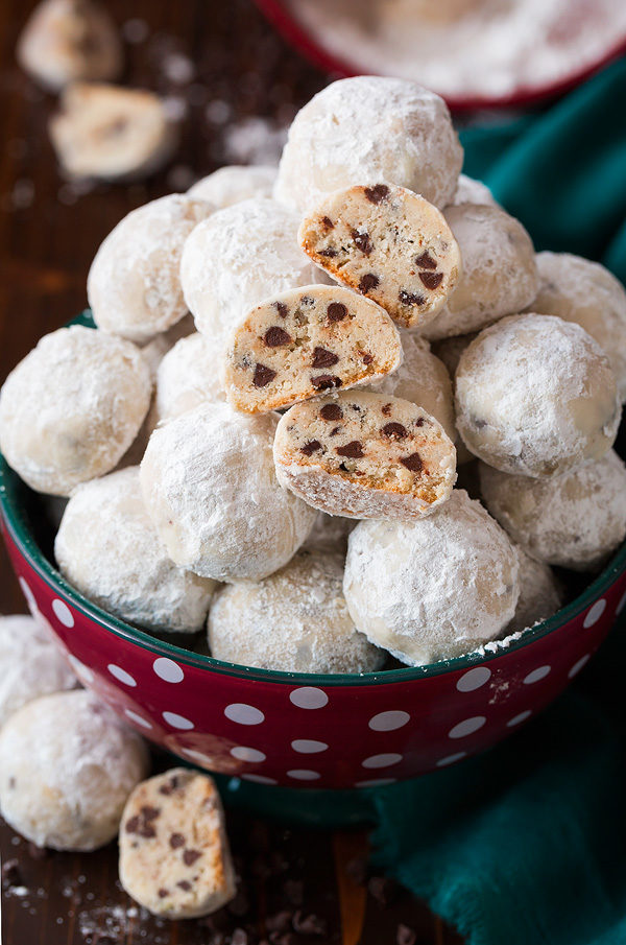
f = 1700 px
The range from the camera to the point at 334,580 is 14.4 in.
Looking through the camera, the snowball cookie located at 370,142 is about 14.1 in away.
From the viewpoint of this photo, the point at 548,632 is 14.1 in away.
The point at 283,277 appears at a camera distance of 13.9 in.
